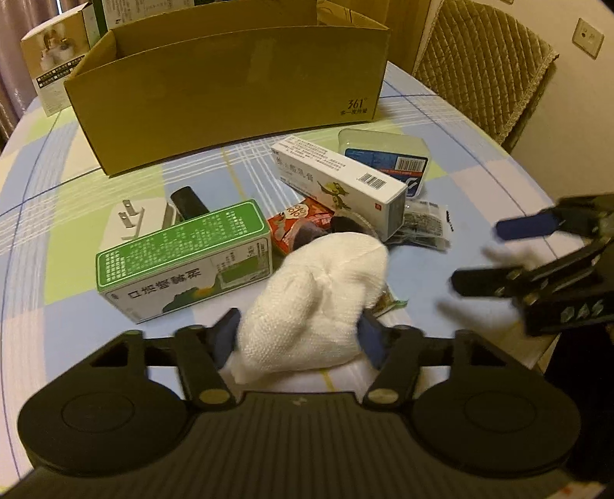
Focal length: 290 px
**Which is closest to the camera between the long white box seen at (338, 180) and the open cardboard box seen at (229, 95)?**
long white box

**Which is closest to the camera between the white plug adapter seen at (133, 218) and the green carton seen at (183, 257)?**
green carton

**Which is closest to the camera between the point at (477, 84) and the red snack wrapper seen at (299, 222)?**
red snack wrapper seen at (299, 222)

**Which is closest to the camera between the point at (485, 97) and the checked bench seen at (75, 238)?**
checked bench seen at (75, 238)

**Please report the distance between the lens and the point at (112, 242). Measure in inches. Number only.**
7.4

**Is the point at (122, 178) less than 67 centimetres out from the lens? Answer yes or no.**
Yes

